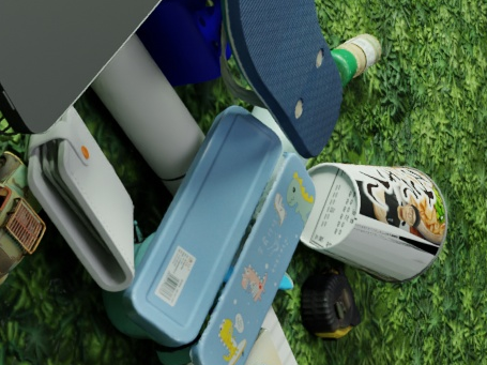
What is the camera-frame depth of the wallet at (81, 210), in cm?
71.6
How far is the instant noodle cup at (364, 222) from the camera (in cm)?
99.4
